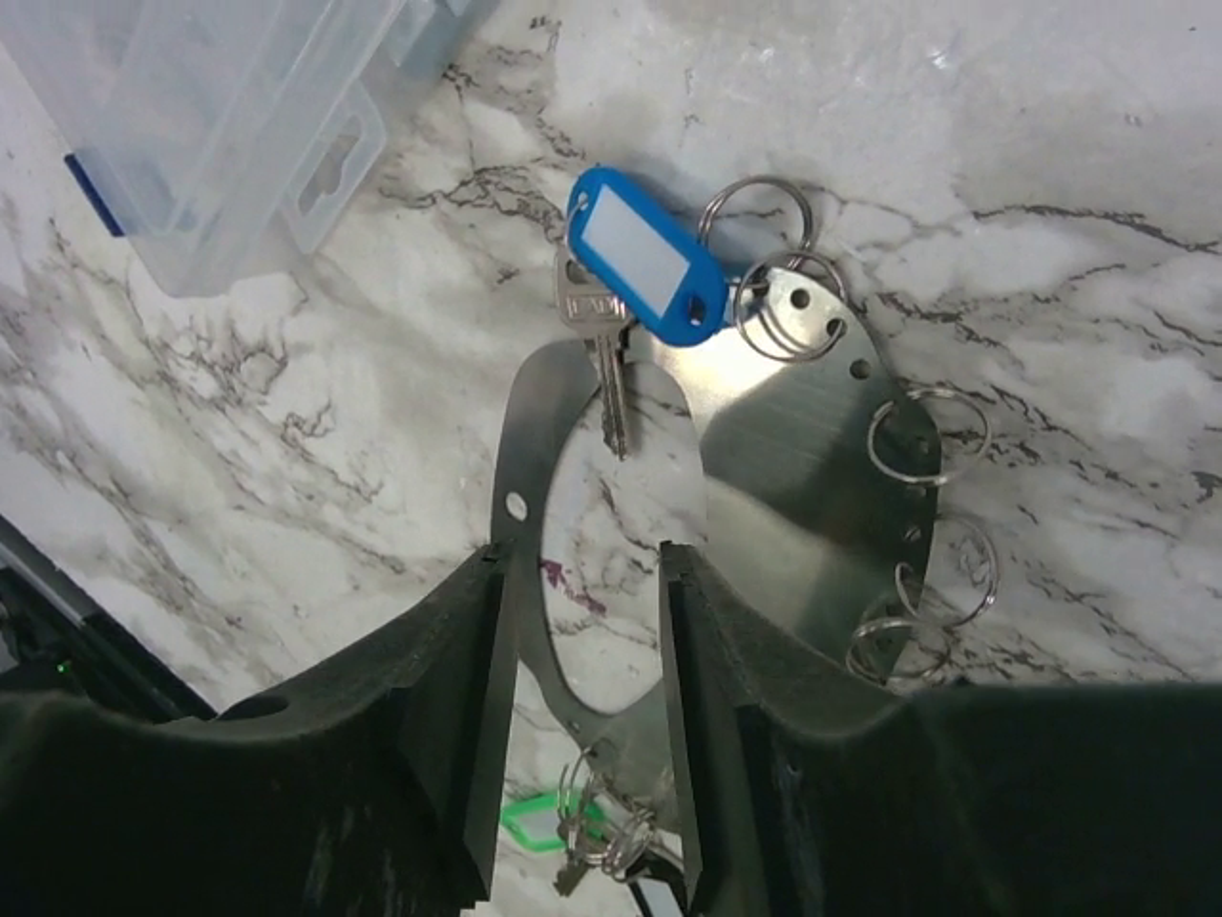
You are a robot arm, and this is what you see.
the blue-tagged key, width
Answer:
2.1 centimeters
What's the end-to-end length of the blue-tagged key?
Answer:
4.5 centimeters
